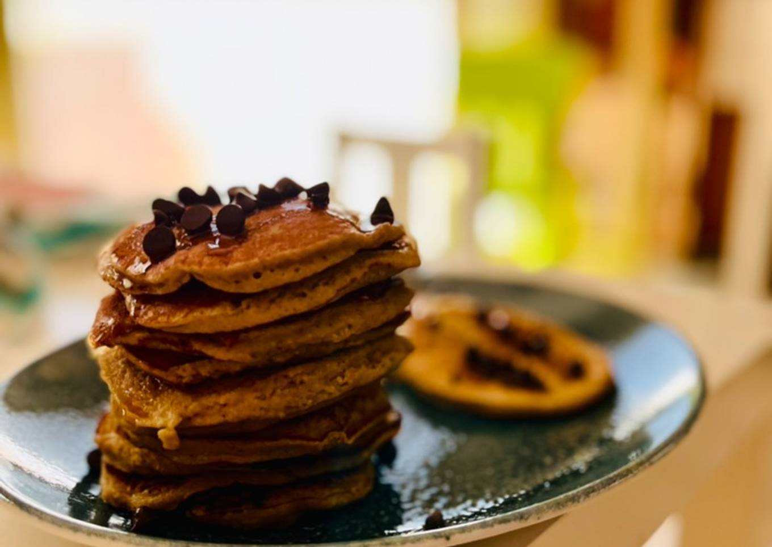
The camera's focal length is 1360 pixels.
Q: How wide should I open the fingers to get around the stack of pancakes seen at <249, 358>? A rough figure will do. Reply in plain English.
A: The estimated width of the stack of pancakes seen at <249, 358> is 102 millimeters.
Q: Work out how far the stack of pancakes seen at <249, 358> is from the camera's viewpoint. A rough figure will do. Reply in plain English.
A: The depth of the stack of pancakes seen at <249, 358> is 407 millimeters.
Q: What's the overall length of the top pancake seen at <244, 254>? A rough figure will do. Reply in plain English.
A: The longest measurement of the top pancake seen at <244, 254> is around 91 millimeters.
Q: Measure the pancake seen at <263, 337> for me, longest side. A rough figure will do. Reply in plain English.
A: In real life, the pancake seen at <263, 337> is about 94 millimeters long.
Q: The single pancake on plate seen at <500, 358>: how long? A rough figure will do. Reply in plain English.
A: The real-world length of the single pancake on plate seen at <500, 358> comes to approximately 94 millimeters.
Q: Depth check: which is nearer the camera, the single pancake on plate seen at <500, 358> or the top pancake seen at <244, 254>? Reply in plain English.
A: Between the single pancake on plate seen at <500, 358> and the top pancake seen at <244, 254>, the lens is nearest to the top pancake.
